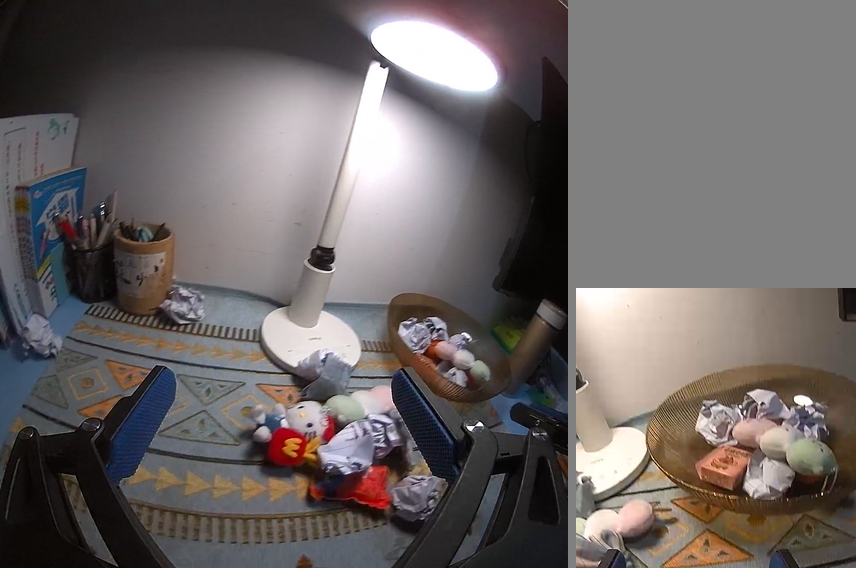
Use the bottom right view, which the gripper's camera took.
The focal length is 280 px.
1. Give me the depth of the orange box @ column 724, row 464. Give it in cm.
30 centimeters
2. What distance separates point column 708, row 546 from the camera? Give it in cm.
25 centimeters
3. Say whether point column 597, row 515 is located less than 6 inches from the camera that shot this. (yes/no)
No
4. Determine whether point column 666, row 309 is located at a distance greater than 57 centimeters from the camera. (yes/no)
No
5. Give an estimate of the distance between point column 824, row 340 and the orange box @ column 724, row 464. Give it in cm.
27 centimeters
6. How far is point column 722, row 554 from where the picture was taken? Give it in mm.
235 millimeters
